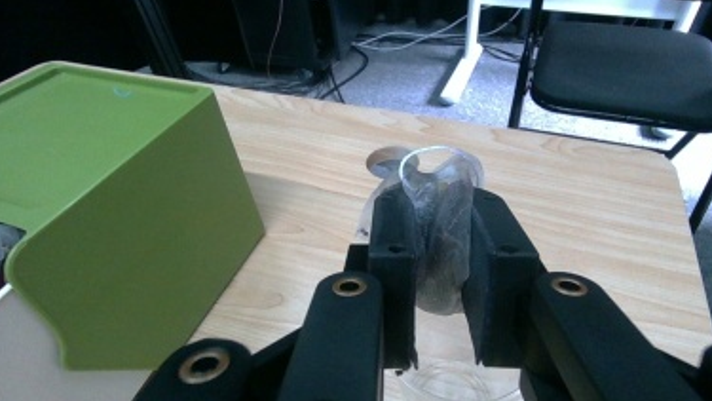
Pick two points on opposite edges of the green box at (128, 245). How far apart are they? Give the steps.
Physical span: about 17.8 cm
Opposite edges: (128, 75), (128, 367)
Apparent span = 367 - 75 = 292 px
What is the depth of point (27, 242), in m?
0.16
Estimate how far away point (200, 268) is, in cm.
26.3
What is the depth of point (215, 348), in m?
0.06
